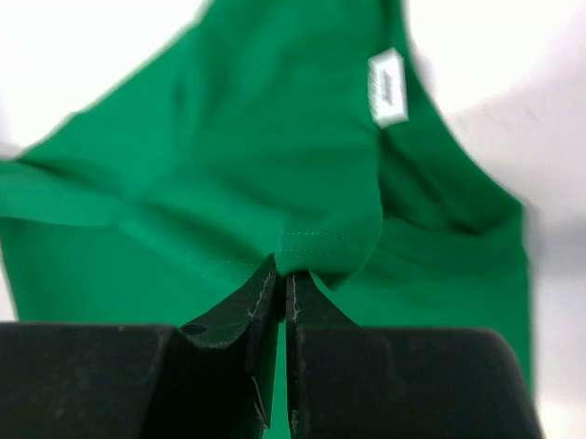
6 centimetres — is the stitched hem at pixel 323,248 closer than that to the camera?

No.

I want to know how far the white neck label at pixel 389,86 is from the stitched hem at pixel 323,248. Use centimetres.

Around 9.1 centimetres.

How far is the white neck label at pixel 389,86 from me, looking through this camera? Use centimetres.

Around 17.6 centimetres.

